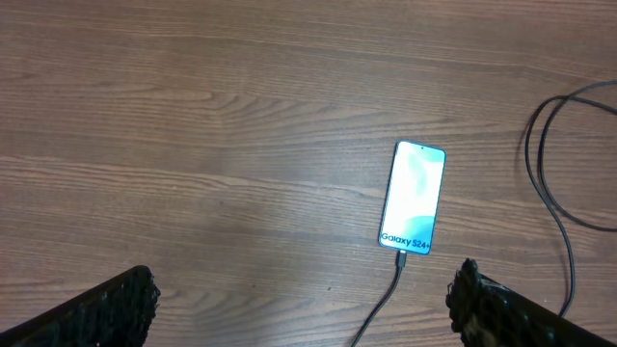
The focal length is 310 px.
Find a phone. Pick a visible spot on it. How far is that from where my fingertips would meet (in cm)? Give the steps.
Where the fingertips would meet: at (306, 284), depth ≈ 9.5 cm
Phone: at (416, 176), depth ≈ 45.7 cm
Forward = object depth − fingertip depth = 45.7 − 9.5 = 36.2 cm
Right of the fingertips ≈ 15.8 cm
Down from the fingertips ≈ -3.0 cm
Total distance = √(forward² + right² + down²) = √(36.2² + 15.8² + (-3.0)²) = 39.6 cm
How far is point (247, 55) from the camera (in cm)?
47.7
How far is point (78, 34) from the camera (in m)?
0.466
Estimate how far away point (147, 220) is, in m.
0.433
